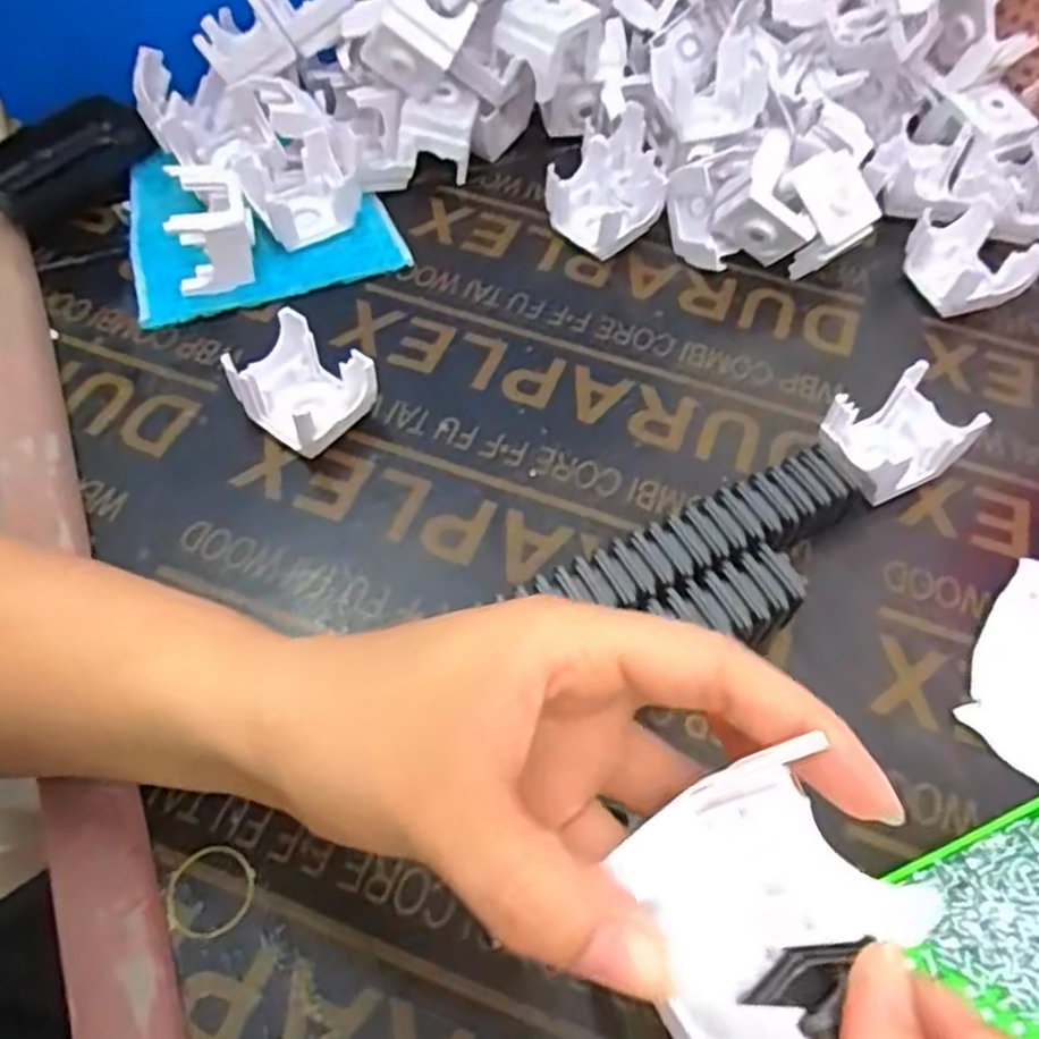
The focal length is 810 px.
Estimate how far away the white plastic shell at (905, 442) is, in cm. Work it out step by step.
Edges: (875, 506), (983, 412)
True size ≈ 6.8 cm
Apparent size = sqrt((983 - 875)^2 + (506 - 412)^2) = 143 px
Depth = focal length * true size / apparent size = 810 * 6.8 / 143 = 38.5 cm
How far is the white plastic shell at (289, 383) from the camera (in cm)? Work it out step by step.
Edges: (280, 309), (369, 411)
True size ≈ 6.4 cm
Apparent size = sqrt((369 - 280)^2 + (411 - 309)^2) = 135 px
Depth = focal length * true size / apparent size = 810 * 6.4 / 135 = 38.4 cm
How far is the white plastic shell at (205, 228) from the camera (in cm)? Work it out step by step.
Edges: (209, 164), (209, 295)
True size ≈ 7.0 cm
Apparent size = 295 - 164 = 131 px
Depth = focal length * true size / apparent size = 810 * 7.0 / 131 = 43.3 cm
